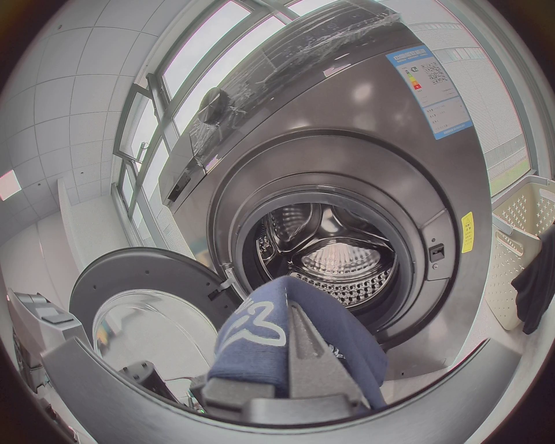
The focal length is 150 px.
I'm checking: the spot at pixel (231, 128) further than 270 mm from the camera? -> No
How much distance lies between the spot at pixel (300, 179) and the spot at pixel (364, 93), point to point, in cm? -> Approx. 13.0 cm
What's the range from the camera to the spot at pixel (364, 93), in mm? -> Approx. 117 mm
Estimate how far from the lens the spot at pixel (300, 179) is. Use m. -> Approx. 0.194 m
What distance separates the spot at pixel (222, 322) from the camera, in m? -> Approx. 0.283 m
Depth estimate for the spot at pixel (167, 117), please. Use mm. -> Approx. 1245 mm
